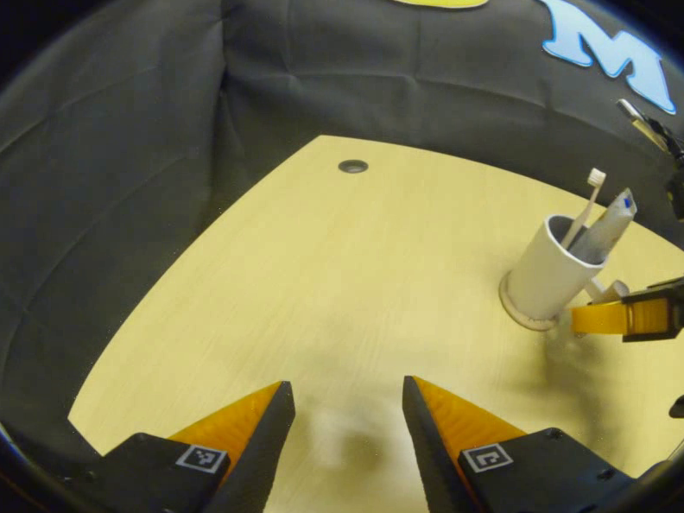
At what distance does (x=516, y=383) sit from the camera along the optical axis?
21.5cm

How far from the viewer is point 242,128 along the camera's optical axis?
29.81 inches

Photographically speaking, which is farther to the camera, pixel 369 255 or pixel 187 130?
pixel 187 130

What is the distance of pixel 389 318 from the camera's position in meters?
0.28

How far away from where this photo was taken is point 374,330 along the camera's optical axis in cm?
27.2

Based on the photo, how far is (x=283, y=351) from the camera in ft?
0.84

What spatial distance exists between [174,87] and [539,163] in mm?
964

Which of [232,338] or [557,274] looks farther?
[232,338]

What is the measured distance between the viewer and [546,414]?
0.18 metres

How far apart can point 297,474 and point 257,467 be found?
167mm

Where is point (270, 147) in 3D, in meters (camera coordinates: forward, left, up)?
(0.785, 0.221, 0.390)

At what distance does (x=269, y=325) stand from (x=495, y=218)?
384mm

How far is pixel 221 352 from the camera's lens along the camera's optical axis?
251 millimetres

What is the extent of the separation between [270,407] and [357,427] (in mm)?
138

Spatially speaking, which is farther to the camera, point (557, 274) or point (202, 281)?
point (202, 281)

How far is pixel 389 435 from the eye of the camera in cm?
19.1

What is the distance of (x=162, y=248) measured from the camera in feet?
2.50

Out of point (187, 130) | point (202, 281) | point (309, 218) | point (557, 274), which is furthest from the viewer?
point (187, 130)

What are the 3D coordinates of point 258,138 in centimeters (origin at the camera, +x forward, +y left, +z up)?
(77.3, 26.1, 42.4)

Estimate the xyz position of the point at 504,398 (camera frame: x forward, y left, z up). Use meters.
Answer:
(0.205, -0.162, -0.158)

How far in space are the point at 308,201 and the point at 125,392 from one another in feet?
1.33

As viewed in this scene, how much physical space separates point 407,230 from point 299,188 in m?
0.21

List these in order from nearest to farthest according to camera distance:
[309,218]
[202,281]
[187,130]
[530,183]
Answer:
[202,281] < [309,218] < [530,183] < [187,130]
